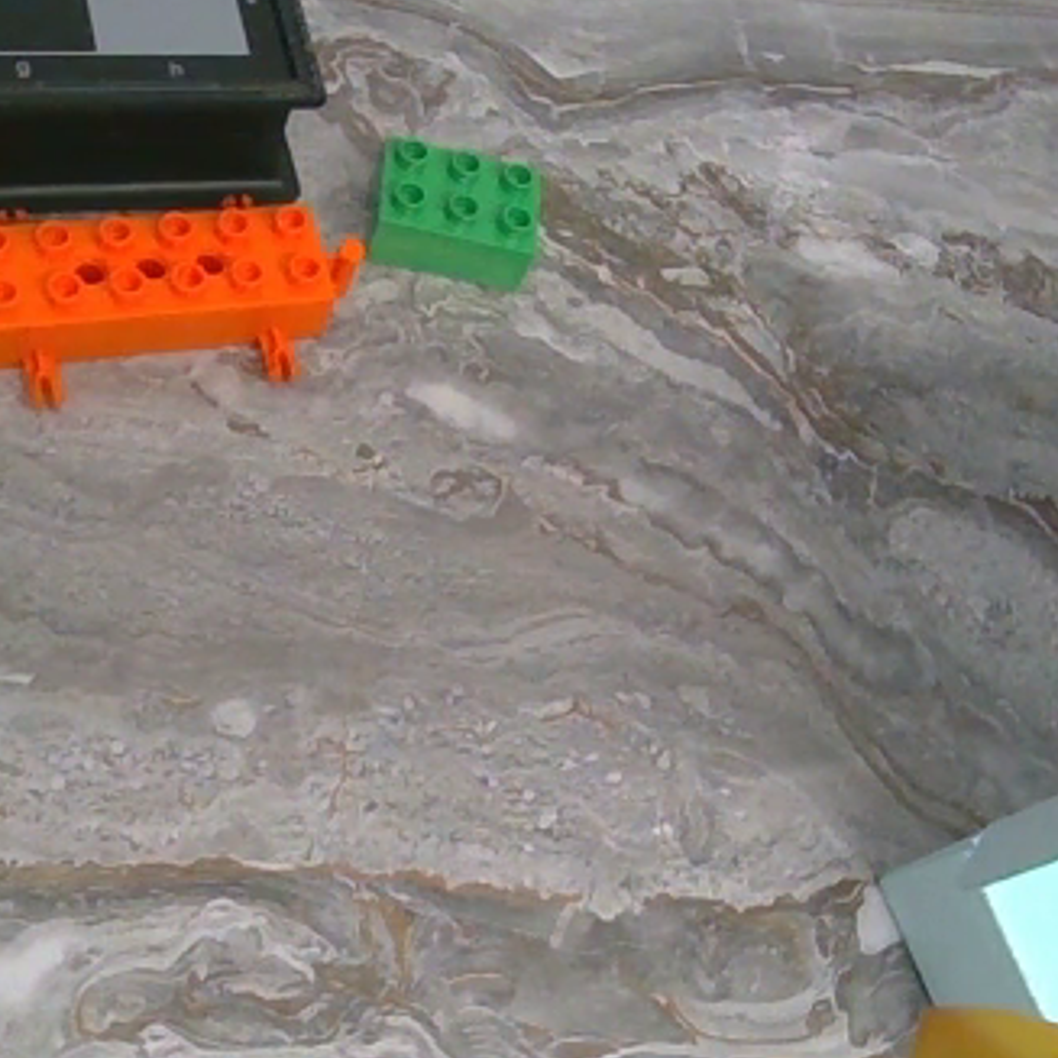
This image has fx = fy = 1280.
Tell me whether the green brick @ column 457, row 205 is left or right of the orange brick @ column 140, row 286 in the image.
(A) right
(B) left
Answer:
A
Does the green brick @ column 457, row 205 come in wider than 3 inches?
(A) No
(B) Yes
Answer:
A
